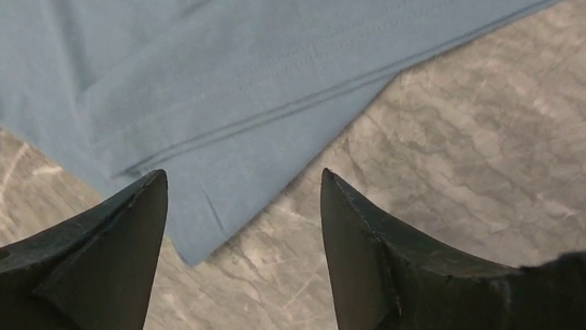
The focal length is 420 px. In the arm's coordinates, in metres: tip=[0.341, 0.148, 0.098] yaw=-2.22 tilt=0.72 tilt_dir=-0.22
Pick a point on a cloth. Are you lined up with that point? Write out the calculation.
Cloth: pixel (197, 26)
Where the gripper would land if lowered straight down: (302, 130)
Error right in the picture ≈ -0.061 m
Error up in the picture ≈ 0.053 m
Picture right, in the arm's axes = (cos(yaw), sin(yaw)) = (cos(-2.22), sin(-2.22)) = (-0.605, -0.797)
Picture up, in the arm's axes = (-sin(yaw), cos(yaw)) = (0.797, -0.605)
Move = error right × picture right + error up × picture up = -0.061 × (-0.605, -0.797) + 0.053 × (0.797, -0.605) = (0.079, 0.017) m
Target = tip + move = (0.341, 0.148) + (0.079, 0.017) = (0.420, 0.165) m
Distance to move = √(0.079² + 0.017²) = 0.081 m
Lined up (within 0.02 m)? 0.081 ≥ 0.02, so no
